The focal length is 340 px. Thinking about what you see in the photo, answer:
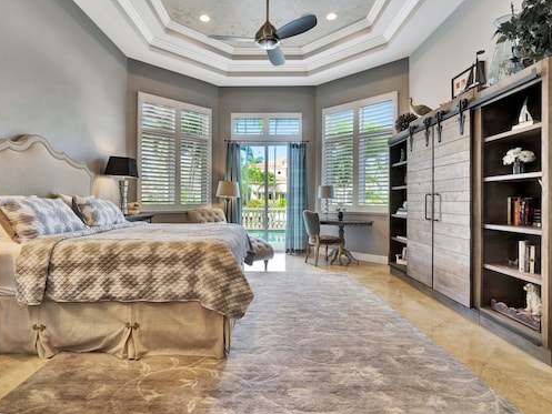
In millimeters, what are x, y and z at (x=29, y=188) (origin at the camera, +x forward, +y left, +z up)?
(3083, 2335, 178)

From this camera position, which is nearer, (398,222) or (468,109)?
(468,109)

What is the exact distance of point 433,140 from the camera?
12.5 feet

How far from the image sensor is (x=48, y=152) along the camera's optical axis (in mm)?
3392

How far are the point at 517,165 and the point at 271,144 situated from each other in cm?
458

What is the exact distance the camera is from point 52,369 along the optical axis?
205cm

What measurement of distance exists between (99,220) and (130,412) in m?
2.35

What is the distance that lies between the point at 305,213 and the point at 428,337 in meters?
3.12

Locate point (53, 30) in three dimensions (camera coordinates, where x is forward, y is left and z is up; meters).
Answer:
(3.62, 2.45, 1.94)

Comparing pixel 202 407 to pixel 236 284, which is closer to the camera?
pixel 202 407

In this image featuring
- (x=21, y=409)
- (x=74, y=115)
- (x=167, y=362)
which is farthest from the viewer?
(x=74, y=115)

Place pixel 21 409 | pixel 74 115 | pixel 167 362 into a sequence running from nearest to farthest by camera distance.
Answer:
pixel 21 409, pixel 167 362, pixel 74 115

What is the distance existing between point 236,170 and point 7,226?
4.57 metres

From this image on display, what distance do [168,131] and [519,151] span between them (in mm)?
5111

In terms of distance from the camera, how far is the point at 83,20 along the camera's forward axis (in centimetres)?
422

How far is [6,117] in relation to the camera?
2947 mm

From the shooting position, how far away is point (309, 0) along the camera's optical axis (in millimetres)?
4659

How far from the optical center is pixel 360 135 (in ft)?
20.5

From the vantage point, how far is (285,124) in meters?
6.86

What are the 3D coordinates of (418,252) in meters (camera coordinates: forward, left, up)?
(4.15, -1.70, -0.55)

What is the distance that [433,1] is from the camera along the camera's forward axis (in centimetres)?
423

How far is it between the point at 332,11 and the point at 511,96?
120 inches

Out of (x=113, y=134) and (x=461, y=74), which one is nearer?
(x=461, y=74)
